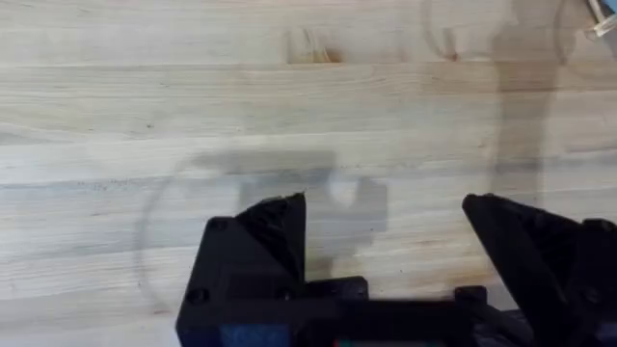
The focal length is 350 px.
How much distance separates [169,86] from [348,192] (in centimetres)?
26.6

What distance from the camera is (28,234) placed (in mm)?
421

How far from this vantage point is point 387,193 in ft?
1.568

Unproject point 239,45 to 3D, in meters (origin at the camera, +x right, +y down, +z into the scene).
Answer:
(-0.084, -0.168, 0.449)

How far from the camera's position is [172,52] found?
1.437ft

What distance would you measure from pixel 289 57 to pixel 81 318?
1.367 ft

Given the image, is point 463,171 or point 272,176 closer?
point 272,176

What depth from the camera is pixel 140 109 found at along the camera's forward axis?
1.425 feet

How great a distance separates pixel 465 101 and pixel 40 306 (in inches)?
23.82

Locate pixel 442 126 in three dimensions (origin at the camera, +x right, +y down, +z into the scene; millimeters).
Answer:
(190, -70, 486)

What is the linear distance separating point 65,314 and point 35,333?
0.039 metres

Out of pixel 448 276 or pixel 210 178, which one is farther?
pixel 448 276

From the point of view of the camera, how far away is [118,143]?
43.2 centimetres

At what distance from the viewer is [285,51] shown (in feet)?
1.497

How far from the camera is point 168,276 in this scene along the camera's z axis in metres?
0.443

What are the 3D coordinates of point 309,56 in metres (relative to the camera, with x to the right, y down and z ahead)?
(0.006, -0.158, 0.460)

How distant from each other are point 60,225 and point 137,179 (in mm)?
105

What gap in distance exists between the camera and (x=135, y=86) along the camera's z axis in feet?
1.421

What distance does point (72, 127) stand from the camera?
42.5 cm

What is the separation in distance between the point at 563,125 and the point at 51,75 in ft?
2.253

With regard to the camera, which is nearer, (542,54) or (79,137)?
(79,137)
